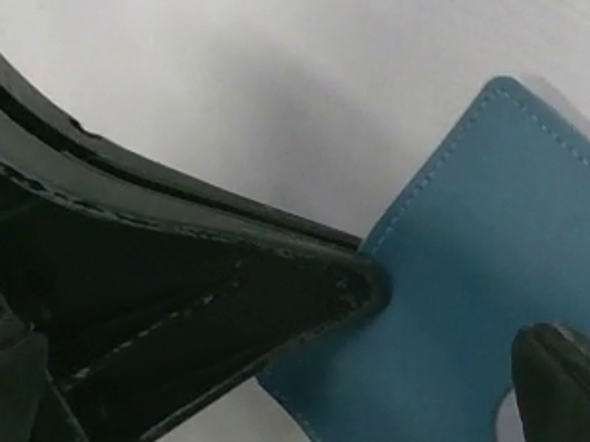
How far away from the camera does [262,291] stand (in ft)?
0.64

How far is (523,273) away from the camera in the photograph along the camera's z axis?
7.51 inches

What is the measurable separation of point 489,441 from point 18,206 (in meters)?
0.12

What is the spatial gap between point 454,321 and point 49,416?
0.316ft

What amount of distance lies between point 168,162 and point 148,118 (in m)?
0.02

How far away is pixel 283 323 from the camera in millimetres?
200

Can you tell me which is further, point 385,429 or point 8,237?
point 385,429

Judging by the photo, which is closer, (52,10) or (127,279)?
(127,279)

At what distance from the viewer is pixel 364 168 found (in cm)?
22.7

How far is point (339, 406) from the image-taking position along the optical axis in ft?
0.72

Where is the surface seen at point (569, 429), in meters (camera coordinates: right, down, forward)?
(0.040, 0.031, 0.122)

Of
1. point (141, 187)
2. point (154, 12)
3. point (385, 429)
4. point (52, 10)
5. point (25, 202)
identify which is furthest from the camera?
point (52, 10)

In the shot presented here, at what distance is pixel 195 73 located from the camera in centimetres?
28.1

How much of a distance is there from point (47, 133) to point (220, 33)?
0.10 m

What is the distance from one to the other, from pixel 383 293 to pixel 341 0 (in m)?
0.09

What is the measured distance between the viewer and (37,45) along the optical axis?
0.35 m

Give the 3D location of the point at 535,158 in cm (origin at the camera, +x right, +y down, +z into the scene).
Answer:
(5.5, -1.4, 19.2)

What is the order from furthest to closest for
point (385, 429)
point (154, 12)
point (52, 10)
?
1. point (52, 10)
2. point (154, 12)
3. point (385, 429)

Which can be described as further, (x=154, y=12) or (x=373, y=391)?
(x=154, y=12)

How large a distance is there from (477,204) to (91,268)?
0.09 metres

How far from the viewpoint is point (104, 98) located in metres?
0.32

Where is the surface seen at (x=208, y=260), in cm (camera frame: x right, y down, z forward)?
(-1.9, 0.9, 18.7)

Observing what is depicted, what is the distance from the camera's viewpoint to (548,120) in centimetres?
19.1
